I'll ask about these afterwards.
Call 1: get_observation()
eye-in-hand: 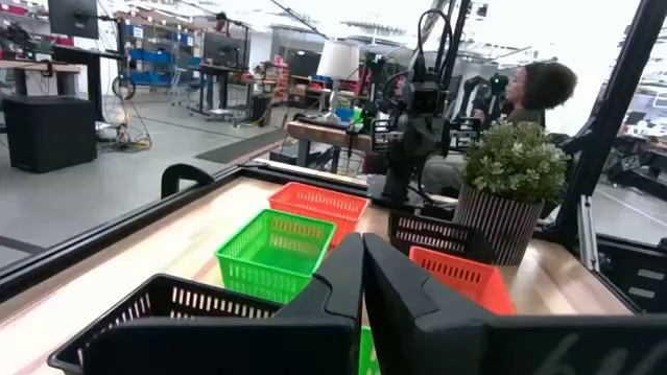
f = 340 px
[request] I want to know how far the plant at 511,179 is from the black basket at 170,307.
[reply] 0.494 m
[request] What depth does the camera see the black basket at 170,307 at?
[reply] 0.310 m
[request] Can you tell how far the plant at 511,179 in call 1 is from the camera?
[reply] 0.522 m
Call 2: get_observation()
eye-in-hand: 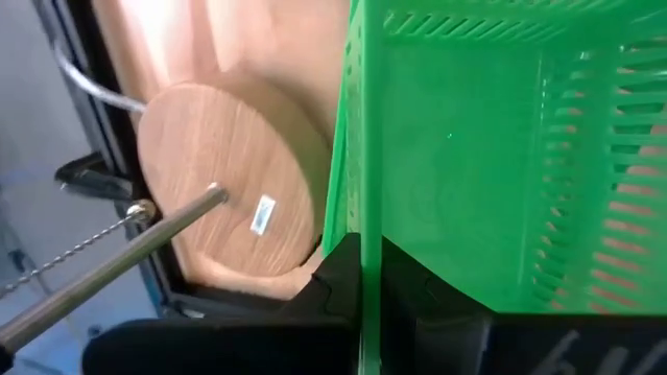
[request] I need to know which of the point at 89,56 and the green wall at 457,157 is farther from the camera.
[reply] the point at 89,56
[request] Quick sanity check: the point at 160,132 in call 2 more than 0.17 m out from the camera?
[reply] yes
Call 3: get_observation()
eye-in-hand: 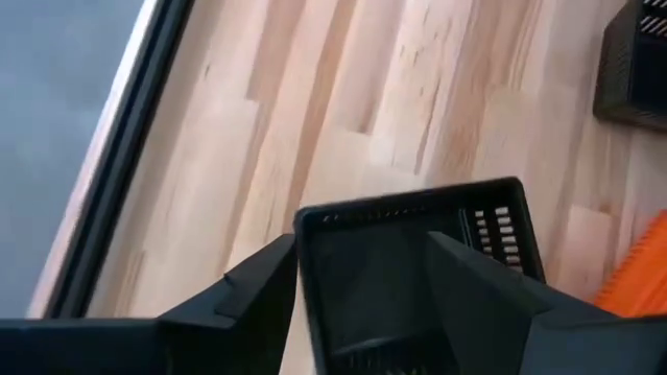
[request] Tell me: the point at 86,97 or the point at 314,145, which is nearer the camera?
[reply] the point at 314,145
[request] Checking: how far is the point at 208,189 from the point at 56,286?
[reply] 0.134 m
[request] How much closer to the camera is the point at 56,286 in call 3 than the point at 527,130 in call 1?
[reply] 0.292 m
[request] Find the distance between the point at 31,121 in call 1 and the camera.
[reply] 2.559 m
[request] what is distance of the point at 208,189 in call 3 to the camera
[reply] 0.274 m
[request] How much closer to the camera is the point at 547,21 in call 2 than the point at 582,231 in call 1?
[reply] 0.509 m
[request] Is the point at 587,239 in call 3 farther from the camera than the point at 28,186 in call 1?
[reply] no
